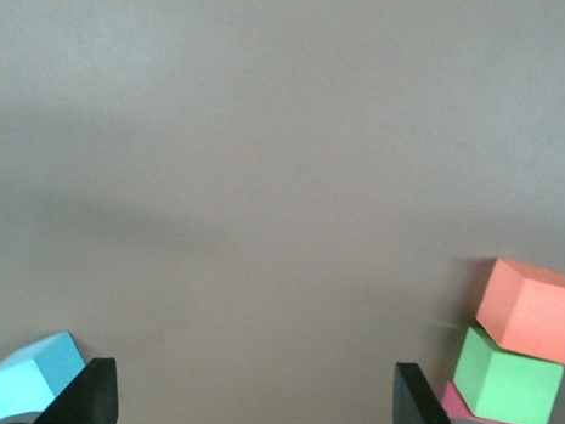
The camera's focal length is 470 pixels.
What depth does the camera see the spot at pixel (379, 107) at (meters)?

0.414

What distance is the spot at pixel (519, 239) from the camera at (meters)?

0.427

how far away is the spot at pixel (383, 40) from the camera in this shot
(in meters)

0.404

How far away from the viewer does the spot at pixel (442, 297) sit (meters)?

0.442

how far away is the spot at pixel (131, 135) from the camera in this shot
(in meters)

0.433

